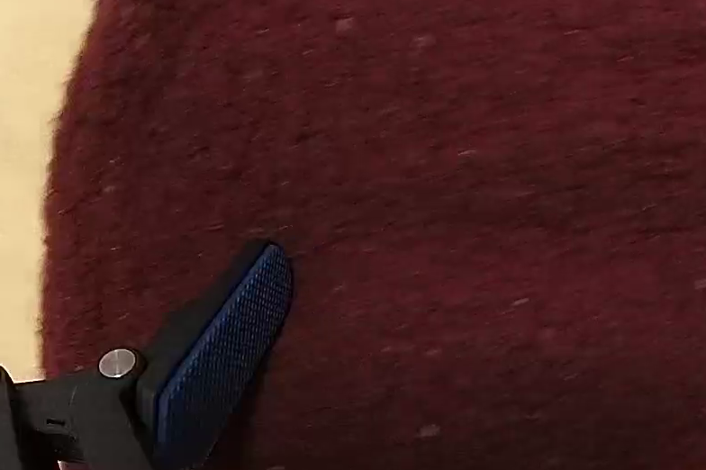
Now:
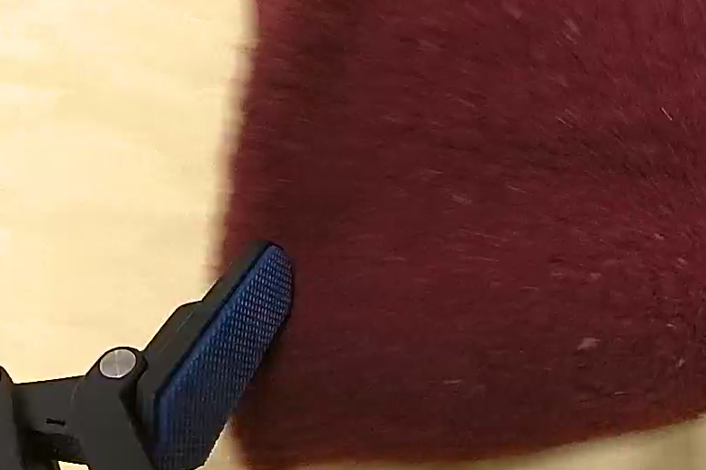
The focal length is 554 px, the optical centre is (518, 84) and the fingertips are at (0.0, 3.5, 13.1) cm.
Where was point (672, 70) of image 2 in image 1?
[546, 88]
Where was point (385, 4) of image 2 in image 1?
[209, 27]
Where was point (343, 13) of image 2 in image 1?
[157, 39]
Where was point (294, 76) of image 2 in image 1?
[102, 112]
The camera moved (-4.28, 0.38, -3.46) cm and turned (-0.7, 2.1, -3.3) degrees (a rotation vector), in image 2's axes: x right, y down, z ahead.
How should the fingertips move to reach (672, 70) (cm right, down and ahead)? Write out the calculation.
Match in image 1: (546, 88)
Lens distortion: small
Corrected for the turn = (546, 88) rotated by (0.7, -2.1, 3.3) degrees = (526, 82)
Shift in x = 526 - 672 = -146 px
Pixels from centre = 526 - 518 = 8 px
Depth = (focal length * move right - pixels from centre * move ahead) / shift = (554 * (-4.28) - 8 * (-3.46)) / (-146) = (-2371.12 - (-27.68)) / (-146) = -2343.44 / (-146) = 16.1 cm
Right of the camera ~ 4.6 cm
Down from the camera ~ -0.4 cm
Offset = (right, down, depth) - fingertips = (4.6, -0.4, 16.1) - (0.0, 3.5, 13.1) = (4.6, -3.9, 3.0) cm
Between the fingers? no
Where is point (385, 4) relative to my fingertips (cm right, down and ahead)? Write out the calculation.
Match in image 1: (209, 27)
Lens distortion: too large to triangulate
Estimated depth ~ 15.3 cm
Right of the camera ~ -3.8 cm
Down from the camera ~ -2.3 cm
Offset = (right, down, depth) - fingertips = (-3.8, -2.3, 15.3) - (0.0, 3.5, 13.1) = (-3.8, -5.8, 2.2) cm
Between the fingers? no
